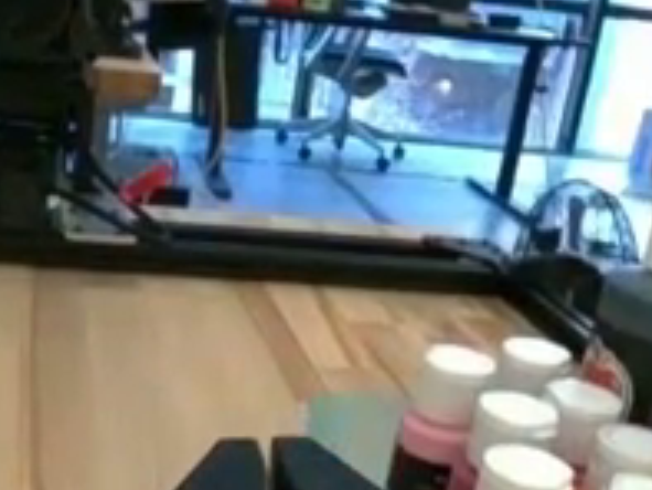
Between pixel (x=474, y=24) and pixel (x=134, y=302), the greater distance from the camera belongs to pixel (x=474, y=24).
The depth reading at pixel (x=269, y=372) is 0.62 meters.
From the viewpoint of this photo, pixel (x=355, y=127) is 5.04 meters away.
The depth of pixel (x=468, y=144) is 5.10 meters.
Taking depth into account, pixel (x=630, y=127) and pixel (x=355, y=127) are 1.23 meters apart.
